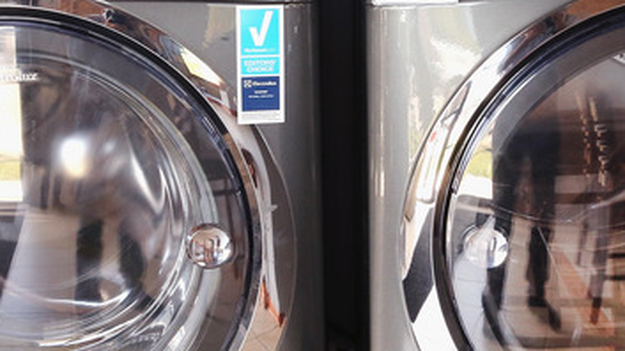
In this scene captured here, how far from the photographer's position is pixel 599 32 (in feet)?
4.67

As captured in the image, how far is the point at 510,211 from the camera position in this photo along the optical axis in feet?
4.83

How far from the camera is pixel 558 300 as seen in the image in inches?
59.4

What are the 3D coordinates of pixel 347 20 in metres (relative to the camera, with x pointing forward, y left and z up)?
(1.96, -0.05, 0.23)

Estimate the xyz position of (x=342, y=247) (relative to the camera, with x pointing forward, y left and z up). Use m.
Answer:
(1.99, -0.05, -0.11)

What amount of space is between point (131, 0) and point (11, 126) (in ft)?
0.66

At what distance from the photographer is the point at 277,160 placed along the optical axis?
147cm

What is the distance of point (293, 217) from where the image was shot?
1.49 m

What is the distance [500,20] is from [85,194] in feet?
1.65

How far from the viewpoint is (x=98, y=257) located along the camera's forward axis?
154 centimetres

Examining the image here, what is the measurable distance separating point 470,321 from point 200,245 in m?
0.32

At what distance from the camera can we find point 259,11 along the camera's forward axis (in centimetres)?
143

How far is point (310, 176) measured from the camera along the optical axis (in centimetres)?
150

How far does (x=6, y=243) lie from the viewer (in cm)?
153

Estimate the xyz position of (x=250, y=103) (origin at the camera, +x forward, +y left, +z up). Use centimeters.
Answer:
(144, 7, 8)

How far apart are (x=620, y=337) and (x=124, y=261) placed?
582 millimetres

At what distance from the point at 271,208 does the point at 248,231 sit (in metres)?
0.04

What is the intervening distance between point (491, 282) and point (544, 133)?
7.0 inches
